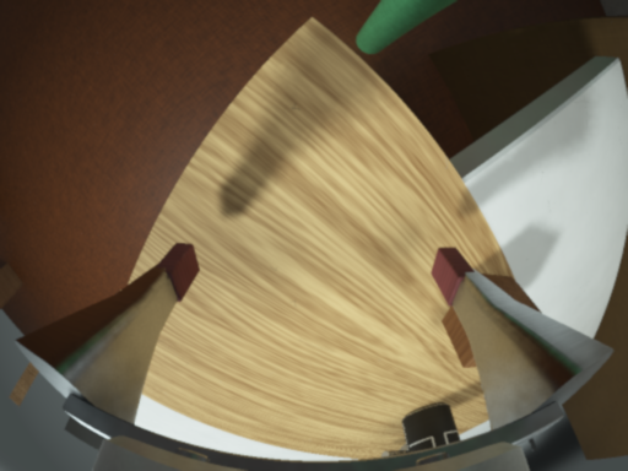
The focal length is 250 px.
The surface at <144, 162> further away than the can seen at <429, 427>?
Yes
What's the camera's distance to the surface at <217, 323>? Tell me briefly.
Looks like 15.5 centimeters.
Report the depth value at the surface at <378, 386>. Answer in a sentence.
The surface at <378, 386> sits about 20.1 centimeters away.
Say which is more distant from the camera: the surface at <353, 102> or the surface at <321, 328>. Tell me briefly.
The surface at <321, 328>, I'd say.
Distance of the surface at <344, 96> from the lens? Tell me briefly.
9.2 centimeters, roughly.
